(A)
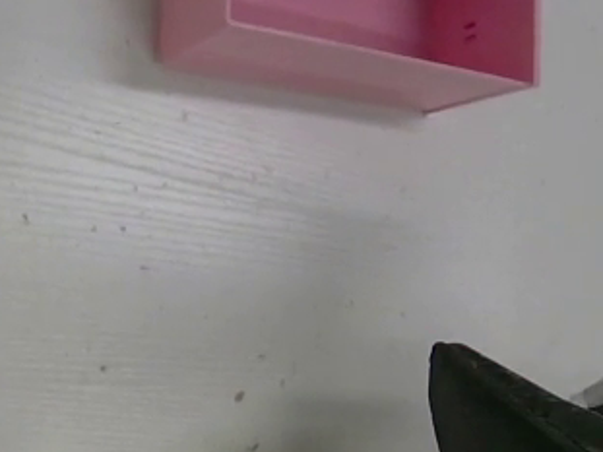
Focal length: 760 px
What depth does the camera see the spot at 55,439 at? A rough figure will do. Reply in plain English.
Depth: 12 inches.

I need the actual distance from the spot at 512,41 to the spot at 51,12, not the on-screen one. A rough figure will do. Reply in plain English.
Looks like 9 inches.

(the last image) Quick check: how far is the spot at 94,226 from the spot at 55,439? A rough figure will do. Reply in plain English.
Looks like 4 inches.

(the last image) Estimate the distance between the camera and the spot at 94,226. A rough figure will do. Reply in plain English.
13 inches from the camera.

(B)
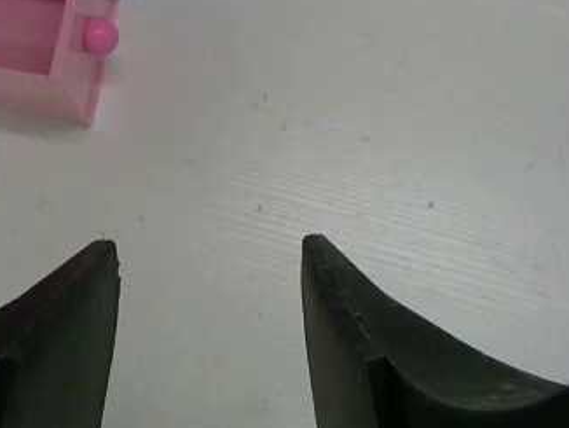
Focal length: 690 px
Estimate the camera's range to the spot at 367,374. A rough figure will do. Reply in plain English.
Around 3 inches.

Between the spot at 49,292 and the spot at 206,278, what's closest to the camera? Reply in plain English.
Going with the spot at 49,292.

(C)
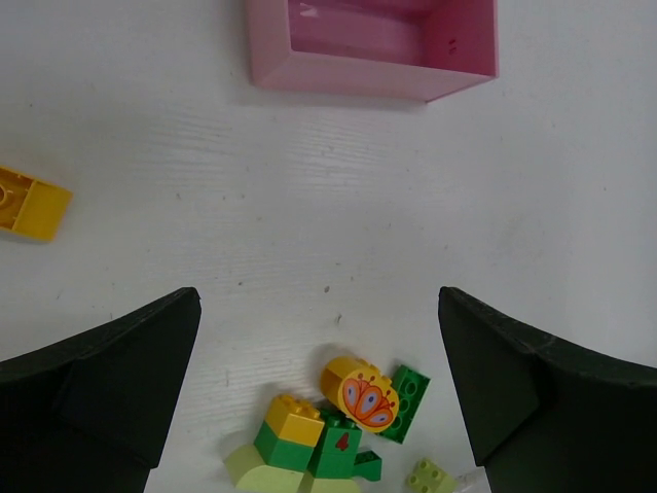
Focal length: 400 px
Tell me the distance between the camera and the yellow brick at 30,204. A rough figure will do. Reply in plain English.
Around 8 inches.

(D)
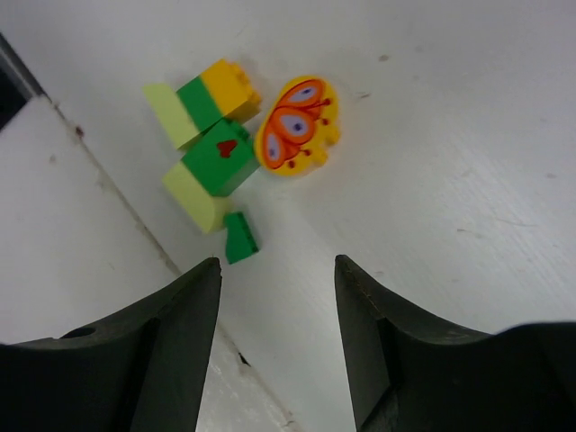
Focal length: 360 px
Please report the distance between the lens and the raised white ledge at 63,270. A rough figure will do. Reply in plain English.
Somewhere near 11 inches.

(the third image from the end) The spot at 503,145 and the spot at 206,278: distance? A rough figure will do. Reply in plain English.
Around 7 inches.

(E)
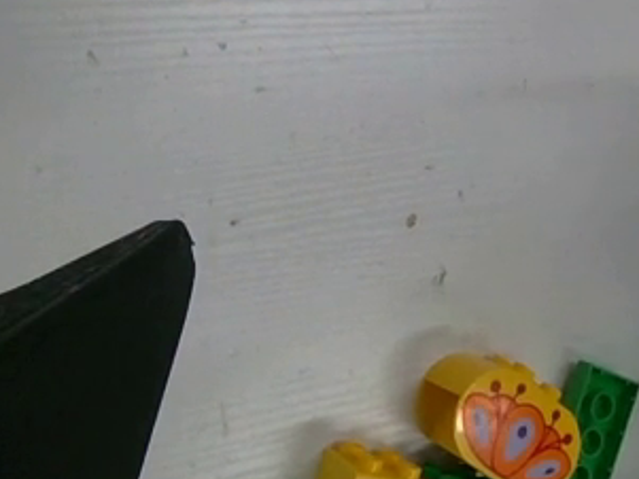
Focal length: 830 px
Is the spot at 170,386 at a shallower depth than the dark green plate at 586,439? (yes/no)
Yes

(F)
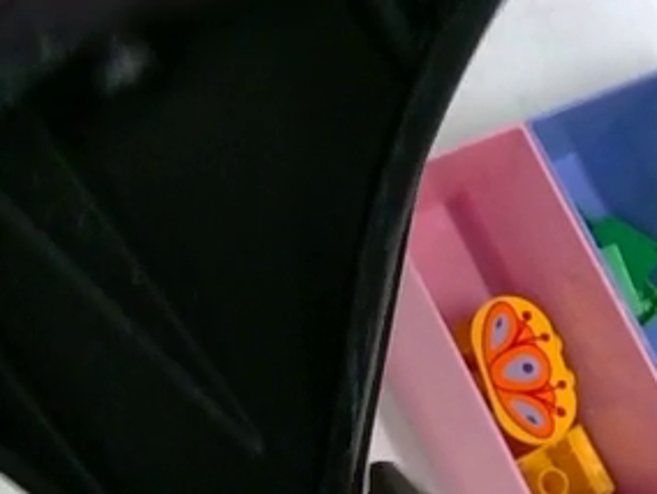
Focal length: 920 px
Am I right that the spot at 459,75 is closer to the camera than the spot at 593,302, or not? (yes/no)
Yes

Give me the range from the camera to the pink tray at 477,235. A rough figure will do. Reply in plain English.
I'd estimate 17 inches.

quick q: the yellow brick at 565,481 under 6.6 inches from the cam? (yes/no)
No

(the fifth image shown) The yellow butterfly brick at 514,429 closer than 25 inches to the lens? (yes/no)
Yes

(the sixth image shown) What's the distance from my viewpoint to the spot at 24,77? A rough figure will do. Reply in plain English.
3 inches, roughly.

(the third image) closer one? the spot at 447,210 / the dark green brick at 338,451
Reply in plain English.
The dark green brick at 338,451 is the nearer one.

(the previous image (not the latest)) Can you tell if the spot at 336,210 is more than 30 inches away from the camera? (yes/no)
No

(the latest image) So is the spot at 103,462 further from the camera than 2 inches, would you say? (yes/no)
Yes

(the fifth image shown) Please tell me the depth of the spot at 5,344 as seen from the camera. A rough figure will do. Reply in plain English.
Somewhere near 4 inches.

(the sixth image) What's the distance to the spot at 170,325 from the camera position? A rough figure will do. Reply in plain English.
About 4 inches from the camera.

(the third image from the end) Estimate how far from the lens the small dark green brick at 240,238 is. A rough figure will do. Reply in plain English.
The depth is 10 inches.

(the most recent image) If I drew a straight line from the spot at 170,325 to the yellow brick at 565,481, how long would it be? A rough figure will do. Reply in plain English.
My estimate is 12 inches.

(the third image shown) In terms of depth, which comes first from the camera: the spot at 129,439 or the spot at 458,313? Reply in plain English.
The spot at 129,439.

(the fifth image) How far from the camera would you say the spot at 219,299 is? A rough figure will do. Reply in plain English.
12 inches from the camera.

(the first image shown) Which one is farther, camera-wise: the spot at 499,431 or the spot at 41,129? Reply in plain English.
The spot at 41,129 is more distant.

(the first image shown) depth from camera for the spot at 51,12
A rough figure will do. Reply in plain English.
Estimated at 13 inches.

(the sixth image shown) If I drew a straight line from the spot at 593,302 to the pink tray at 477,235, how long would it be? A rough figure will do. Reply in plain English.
Somewhere around 3 inches.

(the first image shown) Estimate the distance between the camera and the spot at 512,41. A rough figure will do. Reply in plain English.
Somewhere near 15 inches.

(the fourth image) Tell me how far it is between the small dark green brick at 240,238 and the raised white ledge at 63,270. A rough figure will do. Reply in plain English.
~6 inches

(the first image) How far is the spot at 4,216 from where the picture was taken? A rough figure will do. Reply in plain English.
Roughly 12 inches from the viewpoint.

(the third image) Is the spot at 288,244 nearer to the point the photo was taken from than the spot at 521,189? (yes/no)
Yes

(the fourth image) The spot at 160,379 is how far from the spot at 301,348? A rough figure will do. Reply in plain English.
Somewhere around 7 inches.

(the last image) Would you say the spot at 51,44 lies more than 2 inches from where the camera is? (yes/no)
Yes

